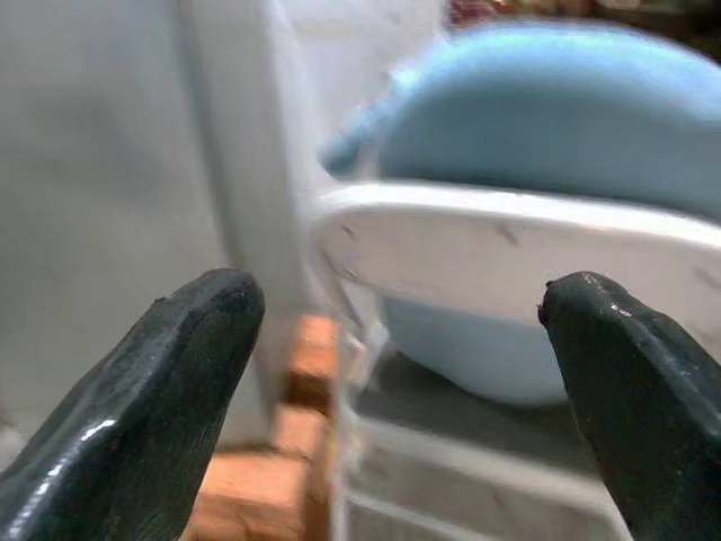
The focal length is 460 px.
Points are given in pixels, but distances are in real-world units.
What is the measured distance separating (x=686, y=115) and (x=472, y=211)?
13.7 centimetres

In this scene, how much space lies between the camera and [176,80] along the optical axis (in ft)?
1.48

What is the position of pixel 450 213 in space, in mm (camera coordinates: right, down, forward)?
(65, -38, 330)

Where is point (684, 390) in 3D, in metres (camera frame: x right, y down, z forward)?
(0.044, 0.017, 0.062)

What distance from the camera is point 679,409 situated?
6.2cm

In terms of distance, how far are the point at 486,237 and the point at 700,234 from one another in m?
0.13

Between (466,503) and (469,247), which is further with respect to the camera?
(466,503)

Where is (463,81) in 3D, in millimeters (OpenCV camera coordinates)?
(72, -128, 317)

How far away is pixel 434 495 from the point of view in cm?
79.6

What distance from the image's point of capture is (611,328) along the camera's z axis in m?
0.08

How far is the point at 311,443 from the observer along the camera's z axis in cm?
79.5

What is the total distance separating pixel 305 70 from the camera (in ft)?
2.82

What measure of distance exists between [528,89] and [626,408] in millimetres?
272

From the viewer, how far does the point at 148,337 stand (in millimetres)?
68

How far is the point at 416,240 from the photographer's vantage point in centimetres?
37.0

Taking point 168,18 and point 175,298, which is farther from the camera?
point 168,18

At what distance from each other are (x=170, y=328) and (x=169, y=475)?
0.02 meters

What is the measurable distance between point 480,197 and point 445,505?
68.7 centimetres

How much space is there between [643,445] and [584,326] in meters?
0.02

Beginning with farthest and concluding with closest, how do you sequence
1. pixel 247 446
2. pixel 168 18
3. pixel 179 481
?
pixel 247 446 > pixel 168 18 > pixel 179 481

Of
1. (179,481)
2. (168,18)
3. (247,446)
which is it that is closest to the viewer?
(179,481)

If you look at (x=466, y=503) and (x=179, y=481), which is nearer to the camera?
(x=179, y=481)

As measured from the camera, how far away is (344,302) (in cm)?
53.2
